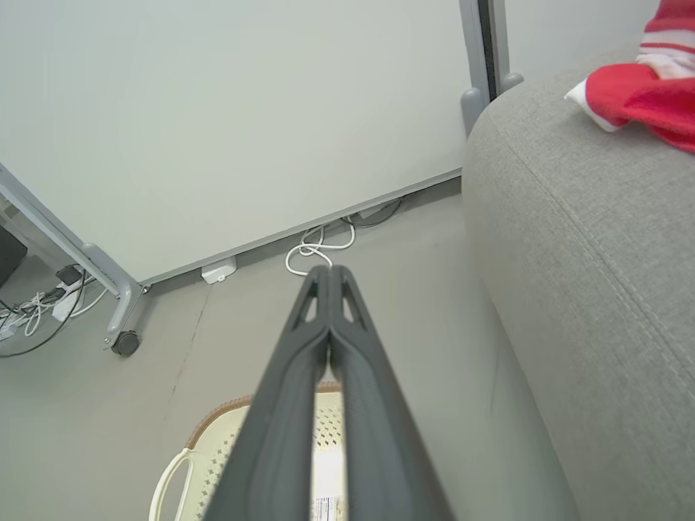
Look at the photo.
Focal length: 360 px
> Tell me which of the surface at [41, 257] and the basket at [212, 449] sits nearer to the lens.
the basket at [212, 449]
